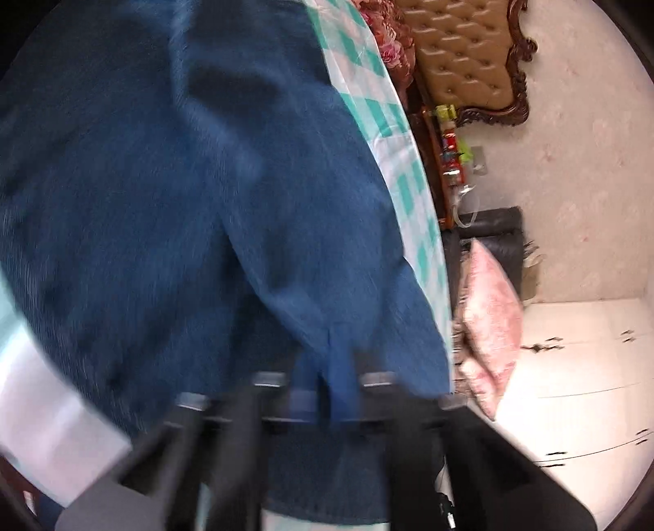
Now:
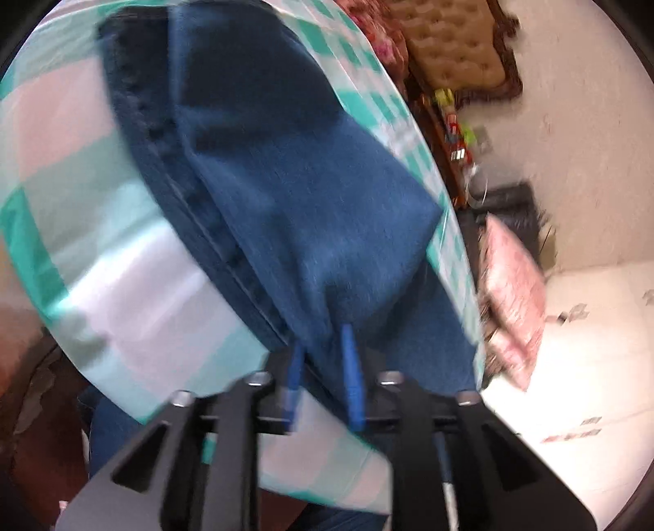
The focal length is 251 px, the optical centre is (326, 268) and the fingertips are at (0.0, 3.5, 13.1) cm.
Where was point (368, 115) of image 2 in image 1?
[359, 126]
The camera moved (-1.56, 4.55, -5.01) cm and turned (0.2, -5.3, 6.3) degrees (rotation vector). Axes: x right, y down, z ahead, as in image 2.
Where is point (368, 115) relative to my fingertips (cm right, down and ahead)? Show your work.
In image 1: (359, 126)
Lens distortion: too large to triangulate
Depth ≈ 26.7 cm
Right of the camera ≈ 5.2 cm
Down from the camera ≈ -19.0 cm
Offset = (right, down, depth) − fingertips = (5.2, -19.0, 26.7) − (0.0, 3.5, 13.1) = (5.2, -22.5, 13.6) cm
Between the fingers? no
